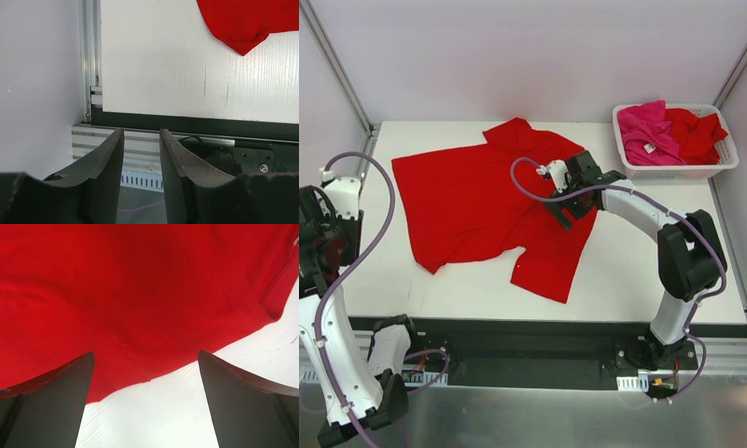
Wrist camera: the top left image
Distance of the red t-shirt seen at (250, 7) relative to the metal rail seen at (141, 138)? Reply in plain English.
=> Measured in 3D, the distance from the metal rail seen at (141, 138) to the red t-shirt seen at (250, 7) is 31.1 centimetres.
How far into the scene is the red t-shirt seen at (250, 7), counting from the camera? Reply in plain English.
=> The image puts the red t-shirt seen at (250, 7) at a depth of 37.0 centimetres.
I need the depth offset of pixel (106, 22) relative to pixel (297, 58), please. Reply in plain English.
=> Seen from the camera, pixel (106, 22) lies further off than pixel (297, 58) by about 6.7 centimetres.
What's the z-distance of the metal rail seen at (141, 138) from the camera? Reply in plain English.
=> The camera sees the metal rail seen at (141, 138) at a depth of 47.2 centimetres.
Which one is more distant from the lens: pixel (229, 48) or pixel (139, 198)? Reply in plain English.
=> Of the pair pixel (229, 48) and pixel (139, 198), the one farther out is pixel (139, 198).
